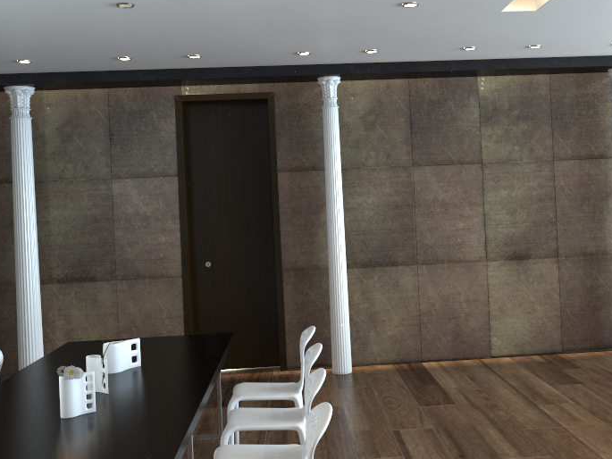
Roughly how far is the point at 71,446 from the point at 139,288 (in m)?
4.85

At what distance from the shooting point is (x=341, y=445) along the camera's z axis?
17.9 ft

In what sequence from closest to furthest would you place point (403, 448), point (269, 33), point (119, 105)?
point (403, 448), point (269, 33), point (119, 105)

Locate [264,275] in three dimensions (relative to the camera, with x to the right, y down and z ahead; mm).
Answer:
(-420, 473, 8249)

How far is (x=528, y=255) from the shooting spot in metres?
8.05

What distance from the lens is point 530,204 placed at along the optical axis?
8.04 m

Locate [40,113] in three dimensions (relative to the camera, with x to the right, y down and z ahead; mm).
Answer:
(-2598, -1140, 7938)

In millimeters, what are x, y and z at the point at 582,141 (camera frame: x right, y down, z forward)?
(2865, -912, 8034)

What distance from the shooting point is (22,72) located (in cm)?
748

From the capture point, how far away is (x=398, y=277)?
8.03 metres

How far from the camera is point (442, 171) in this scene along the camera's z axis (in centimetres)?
801

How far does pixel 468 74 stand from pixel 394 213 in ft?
5.21

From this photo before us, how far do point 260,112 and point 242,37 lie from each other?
76.5 inches

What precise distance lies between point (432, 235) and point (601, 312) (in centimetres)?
195

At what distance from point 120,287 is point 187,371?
362 cm

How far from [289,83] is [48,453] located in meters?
5.43

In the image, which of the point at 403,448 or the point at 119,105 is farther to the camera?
the point at 119,105

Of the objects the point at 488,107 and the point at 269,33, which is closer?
the point at 269,33

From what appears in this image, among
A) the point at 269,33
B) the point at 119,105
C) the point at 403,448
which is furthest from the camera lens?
the point at 119,105

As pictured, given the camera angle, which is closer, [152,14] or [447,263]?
[152,14]

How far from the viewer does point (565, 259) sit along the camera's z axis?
26.4ft

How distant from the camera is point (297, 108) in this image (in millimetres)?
7977

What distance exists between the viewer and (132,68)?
743 cm
